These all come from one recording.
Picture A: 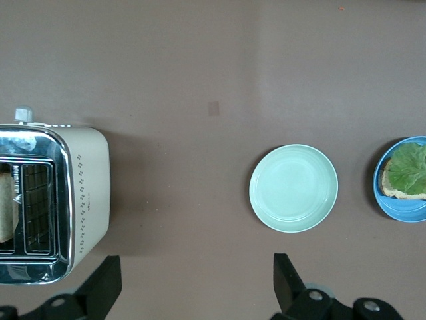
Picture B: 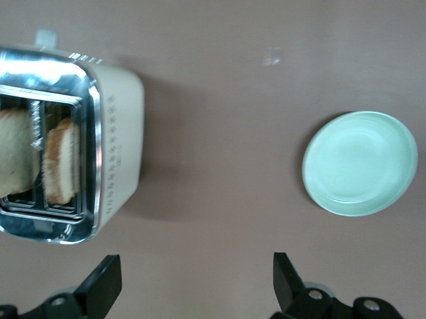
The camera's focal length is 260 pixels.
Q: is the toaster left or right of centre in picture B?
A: left
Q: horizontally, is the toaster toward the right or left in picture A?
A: left
